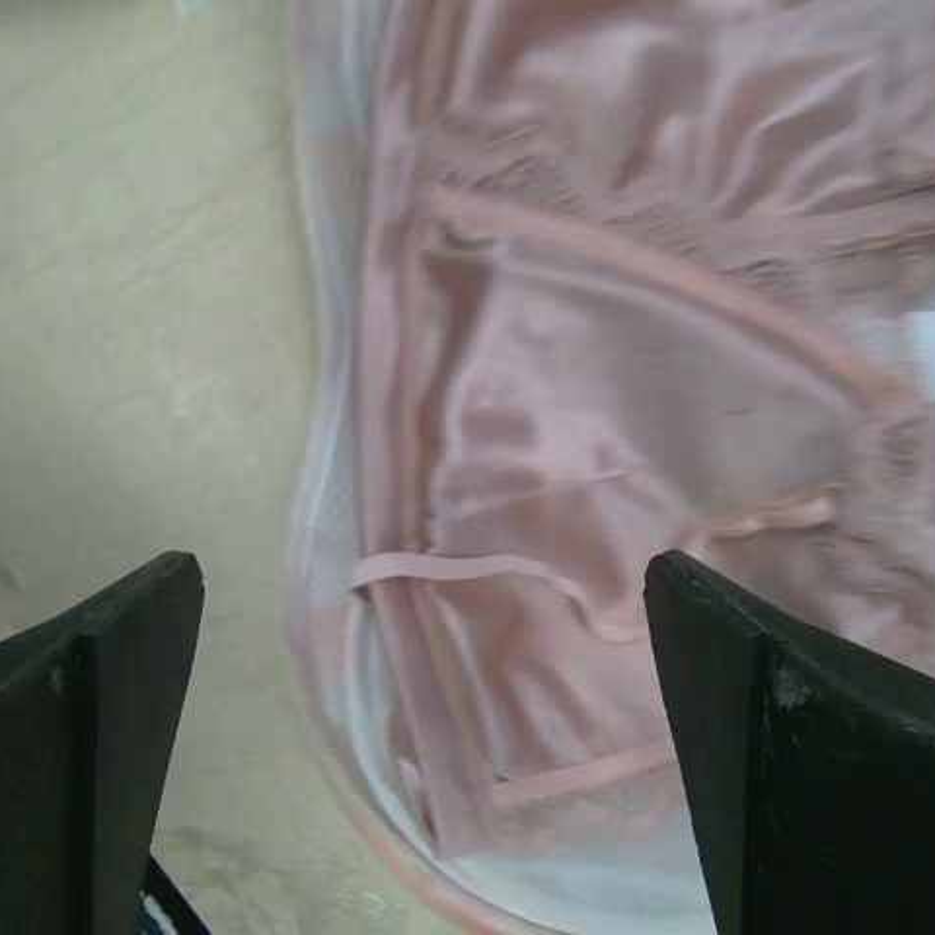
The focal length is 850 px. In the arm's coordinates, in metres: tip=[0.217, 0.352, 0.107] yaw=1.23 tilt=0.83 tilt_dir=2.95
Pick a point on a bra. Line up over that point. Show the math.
Bra: pixel (651, 373)
Spot straight below the gripper: (459, 529)
Error right in the image ~ 0.044 m
Error up in the image ~ 0.037 m
Image right, in the arm's axes = (cos(yaw), sin(yaw)) = (cos(1.23), sin(1.23)) = (0.334, 0.942)
Image up, in the arm's axes = (-sin(yaw), cos(yaw)) = (-0.942, 0.334)
Move = error right * image right + error up * image up = 0.044 * (0.334, 0.942) + 0.037 * (-0.942, 0.334) = (-0.020, 0.054) m
Goal = tip + move = (0.217, 0.352) + (-0.020, 0.054) = (0.197, 0.406) m
Distance to move = sqrt((-0.020)**2 + 0.054**2) = 0.058 m
Already lined up (within 0.02 m)? 0.058 >= 0.02, so no
